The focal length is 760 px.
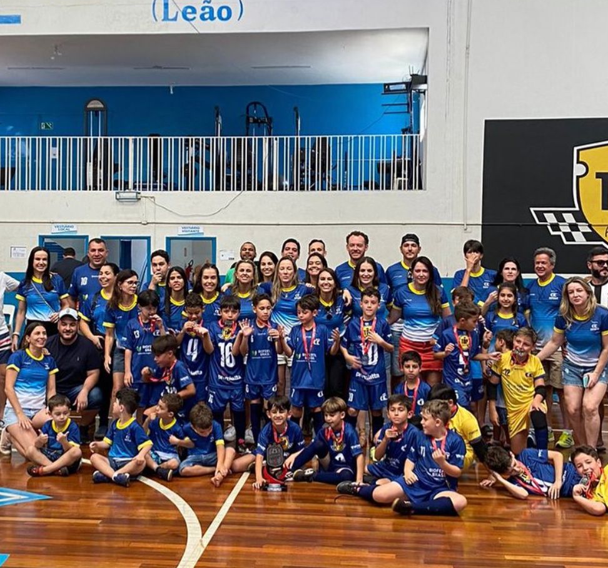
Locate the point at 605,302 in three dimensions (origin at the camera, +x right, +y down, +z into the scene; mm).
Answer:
(4526, 277, 11200)

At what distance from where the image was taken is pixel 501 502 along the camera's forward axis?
218 inches

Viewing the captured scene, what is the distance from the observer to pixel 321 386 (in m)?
6.62

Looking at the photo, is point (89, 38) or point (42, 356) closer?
point (42, 356)

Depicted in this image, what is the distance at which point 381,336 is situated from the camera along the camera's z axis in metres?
6.55

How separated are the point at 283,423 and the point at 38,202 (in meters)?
8.81

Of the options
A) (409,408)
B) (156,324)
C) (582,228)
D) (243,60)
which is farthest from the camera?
(243,60)

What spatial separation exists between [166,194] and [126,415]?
7321 millimetres

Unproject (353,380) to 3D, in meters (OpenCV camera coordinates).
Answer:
(0.44, 0.84, 6.64)

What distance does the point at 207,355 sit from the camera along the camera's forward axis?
6863 mm

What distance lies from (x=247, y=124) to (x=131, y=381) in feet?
30.2

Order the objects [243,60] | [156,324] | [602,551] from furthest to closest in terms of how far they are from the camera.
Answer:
[243,60], [156,324], [602,551]

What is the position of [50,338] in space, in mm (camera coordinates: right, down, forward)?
(-2363, 507, 7170)

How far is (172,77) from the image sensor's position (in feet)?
51.9

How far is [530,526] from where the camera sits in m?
5.00

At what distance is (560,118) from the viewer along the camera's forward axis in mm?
11629

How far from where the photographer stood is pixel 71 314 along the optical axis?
275 inches

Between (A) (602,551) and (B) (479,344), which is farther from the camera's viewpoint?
(B) (479,344)

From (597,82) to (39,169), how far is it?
948cm

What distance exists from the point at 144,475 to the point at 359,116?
37.5 feet

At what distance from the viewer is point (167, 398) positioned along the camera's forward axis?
6147mm

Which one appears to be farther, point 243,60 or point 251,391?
point 243,60

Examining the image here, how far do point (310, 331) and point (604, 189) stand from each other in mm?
7120
